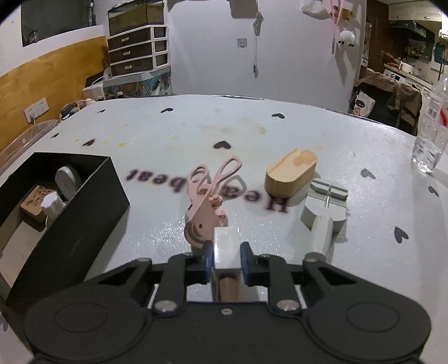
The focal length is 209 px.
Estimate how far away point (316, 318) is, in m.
0.047
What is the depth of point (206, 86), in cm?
115.7
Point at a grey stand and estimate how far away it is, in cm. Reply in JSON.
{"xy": [325, 213], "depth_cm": 18.6}
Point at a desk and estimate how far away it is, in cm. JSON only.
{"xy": [195, 134], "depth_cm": 34.8}
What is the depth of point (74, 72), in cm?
88.8
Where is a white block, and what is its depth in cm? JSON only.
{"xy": [226, 244], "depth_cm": 14.0}
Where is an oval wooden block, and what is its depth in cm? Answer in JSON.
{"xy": [291, 174], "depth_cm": 22.5}
